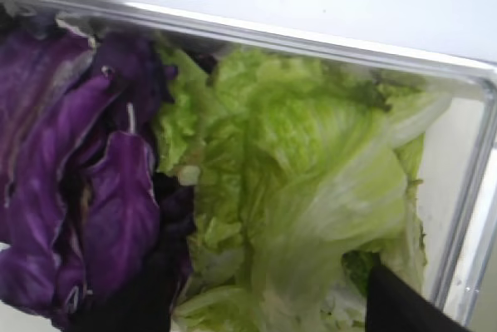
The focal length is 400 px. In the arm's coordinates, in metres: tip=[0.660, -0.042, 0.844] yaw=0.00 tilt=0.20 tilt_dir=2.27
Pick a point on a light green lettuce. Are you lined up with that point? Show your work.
Light green lettuce: at (307, 166)
Going straight down, the gripper lands at: (272, 281)
Error right in the image ≈ 0.010 m
Error up in the image ≈ 0.037 m
Image right, in the arm's axes = (cos(yaw), sin(yaw)) = (cos(0.00), sin(0.00)) = (1.000, 0.000)
Image up, in the arm's axes = (-sin(yaw), cos(yaw)) = (0.000, 1.000)
Move = error right × image right + error up × image up = 0.010 × (1.000, 0.000) + 0.037 × (0.000, 1.000) = (0.010, 0.037) m
Goal = tip + move = (0.660, -0.042) + (0.010, 0.037) = (0.670, -0.005) m
Length of the move = √(0.010² + 0.037²) = 0.038 m
Lined up (within 0.02 m)? 0.038 ≥ 0.02, so no
